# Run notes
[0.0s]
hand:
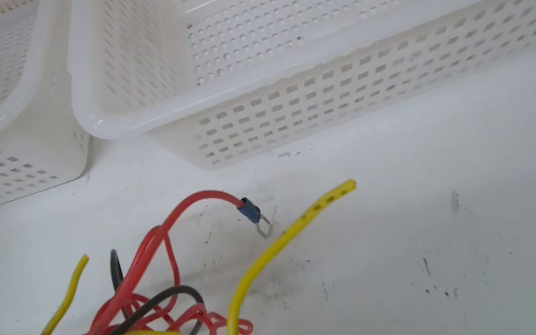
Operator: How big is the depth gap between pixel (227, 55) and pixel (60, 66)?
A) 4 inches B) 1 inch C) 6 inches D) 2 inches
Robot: A)
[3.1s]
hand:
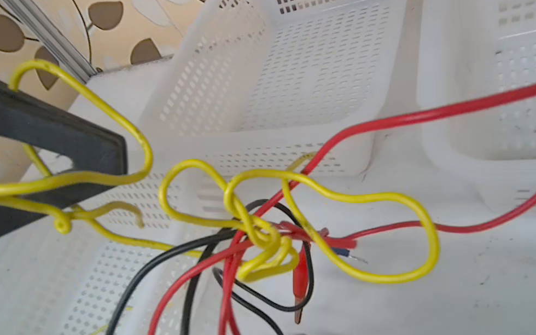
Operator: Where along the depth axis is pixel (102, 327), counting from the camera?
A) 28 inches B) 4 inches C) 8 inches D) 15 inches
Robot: D)
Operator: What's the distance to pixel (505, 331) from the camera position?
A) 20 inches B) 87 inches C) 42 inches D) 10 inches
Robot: D)
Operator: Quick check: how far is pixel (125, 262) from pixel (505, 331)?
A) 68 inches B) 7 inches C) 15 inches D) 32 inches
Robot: C)
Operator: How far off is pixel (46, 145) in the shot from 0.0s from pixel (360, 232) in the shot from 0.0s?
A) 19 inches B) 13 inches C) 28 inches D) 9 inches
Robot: D)
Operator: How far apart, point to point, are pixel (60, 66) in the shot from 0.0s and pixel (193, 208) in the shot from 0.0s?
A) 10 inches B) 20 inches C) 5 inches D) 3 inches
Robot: C)
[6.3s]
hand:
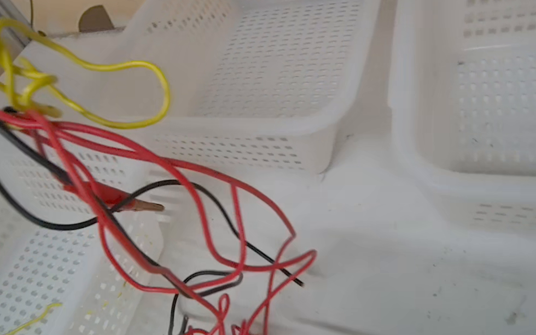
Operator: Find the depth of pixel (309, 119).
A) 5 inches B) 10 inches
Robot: B)
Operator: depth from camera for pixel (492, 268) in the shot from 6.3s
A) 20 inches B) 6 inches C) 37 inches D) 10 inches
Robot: D)
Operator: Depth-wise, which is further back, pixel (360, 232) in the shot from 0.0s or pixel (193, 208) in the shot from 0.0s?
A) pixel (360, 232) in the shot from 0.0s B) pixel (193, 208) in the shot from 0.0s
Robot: B)
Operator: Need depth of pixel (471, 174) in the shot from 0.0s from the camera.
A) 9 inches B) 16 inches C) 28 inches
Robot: A)
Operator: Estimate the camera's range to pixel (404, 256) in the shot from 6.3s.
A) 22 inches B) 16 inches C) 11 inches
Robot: C)
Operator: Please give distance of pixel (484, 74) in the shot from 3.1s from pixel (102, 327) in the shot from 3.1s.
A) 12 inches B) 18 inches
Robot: B)
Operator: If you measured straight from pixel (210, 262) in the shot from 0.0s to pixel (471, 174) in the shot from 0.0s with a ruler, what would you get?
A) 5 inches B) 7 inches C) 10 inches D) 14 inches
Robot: B)
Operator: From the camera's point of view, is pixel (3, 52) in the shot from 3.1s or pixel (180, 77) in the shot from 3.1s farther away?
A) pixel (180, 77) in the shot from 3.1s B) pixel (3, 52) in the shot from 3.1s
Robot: B)
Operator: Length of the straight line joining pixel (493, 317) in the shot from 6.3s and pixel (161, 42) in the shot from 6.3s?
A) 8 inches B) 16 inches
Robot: B)
